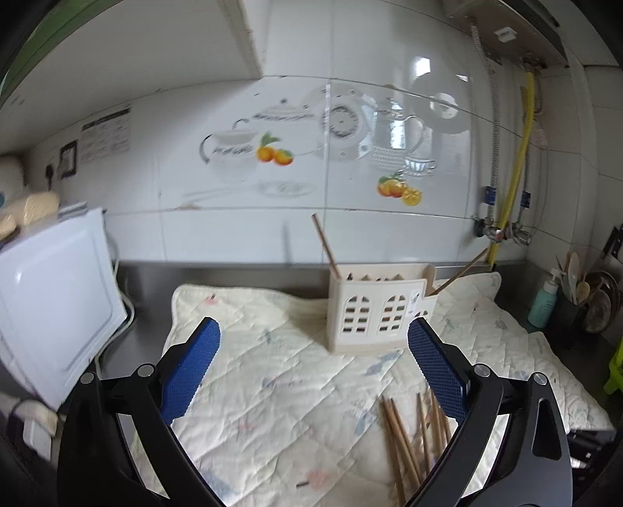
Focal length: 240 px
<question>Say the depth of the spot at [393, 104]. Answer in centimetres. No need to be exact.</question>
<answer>Around 38cm</answer>
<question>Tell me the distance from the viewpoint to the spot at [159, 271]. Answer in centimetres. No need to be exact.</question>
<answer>Around 43cm</answer>
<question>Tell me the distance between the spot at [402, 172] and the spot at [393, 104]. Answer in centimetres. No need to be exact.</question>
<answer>Around 14cm</answer>
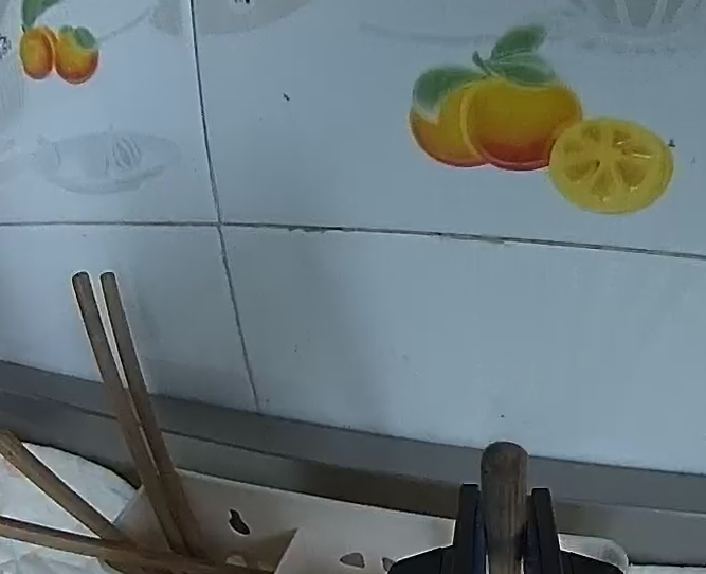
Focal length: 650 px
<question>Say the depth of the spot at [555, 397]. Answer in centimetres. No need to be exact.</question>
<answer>Around 28cm</answer>
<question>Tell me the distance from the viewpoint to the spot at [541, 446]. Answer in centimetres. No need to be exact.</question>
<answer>Around 29cm</answer>
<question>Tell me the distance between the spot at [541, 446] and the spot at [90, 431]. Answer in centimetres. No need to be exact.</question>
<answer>Around 28cm</answer>
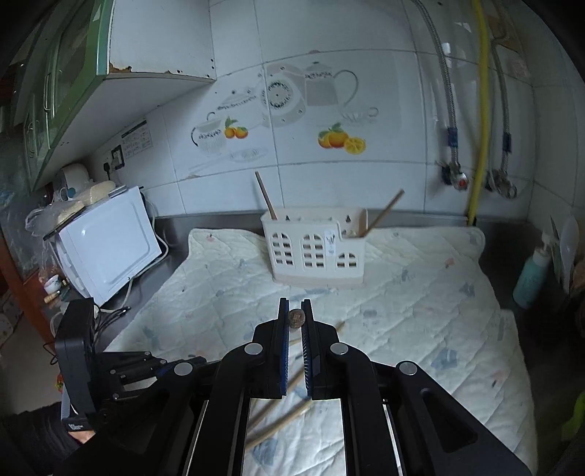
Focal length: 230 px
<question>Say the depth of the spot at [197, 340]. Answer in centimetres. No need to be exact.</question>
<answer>Around 35cm</answer>
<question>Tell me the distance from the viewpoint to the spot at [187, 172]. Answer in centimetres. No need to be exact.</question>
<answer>Around 57cm</answer>
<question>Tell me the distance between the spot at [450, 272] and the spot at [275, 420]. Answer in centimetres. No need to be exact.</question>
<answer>Around 45cm</answer>
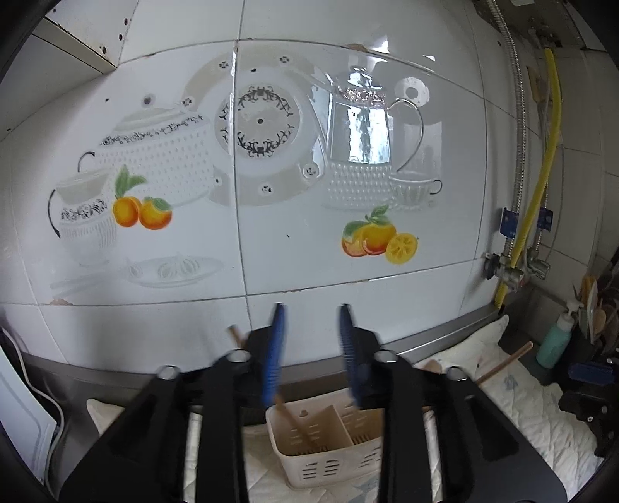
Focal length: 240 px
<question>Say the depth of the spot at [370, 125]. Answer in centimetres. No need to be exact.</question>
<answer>Around 21cm</answer>
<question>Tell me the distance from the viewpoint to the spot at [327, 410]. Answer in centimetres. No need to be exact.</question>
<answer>Around 20cm</answer>
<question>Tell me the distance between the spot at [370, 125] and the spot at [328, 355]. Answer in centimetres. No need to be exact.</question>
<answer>Around 27cm</answer>
